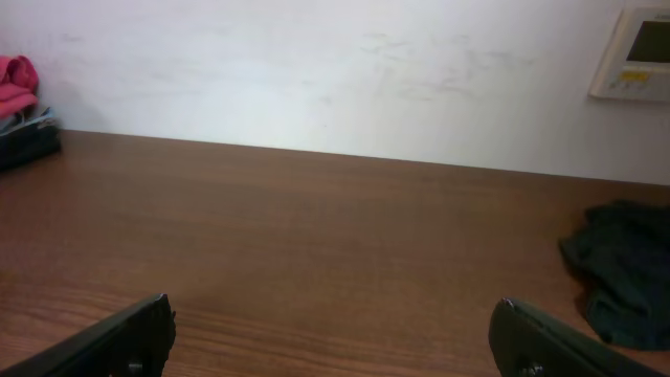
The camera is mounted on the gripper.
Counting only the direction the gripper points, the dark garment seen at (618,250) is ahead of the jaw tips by 23.0 cm.
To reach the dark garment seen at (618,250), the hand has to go right.
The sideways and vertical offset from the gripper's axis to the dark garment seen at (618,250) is 30.5 cm to the right and 14.0 cm down.
